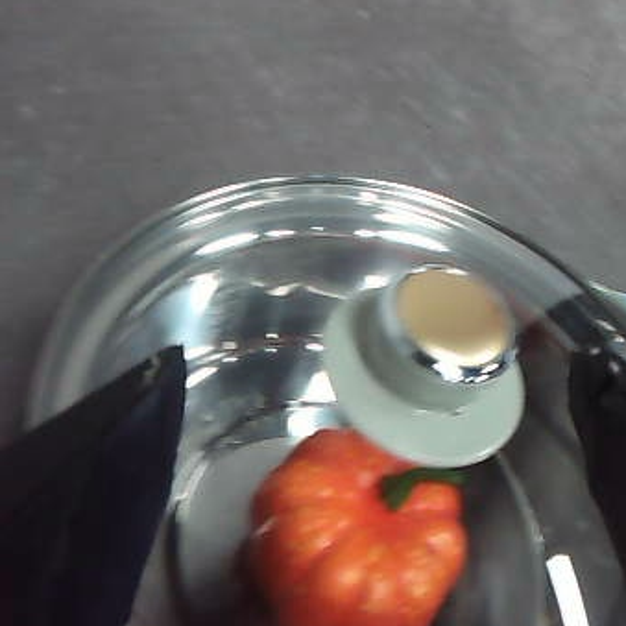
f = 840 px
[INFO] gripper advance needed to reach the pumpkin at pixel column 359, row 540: 11.0 cm
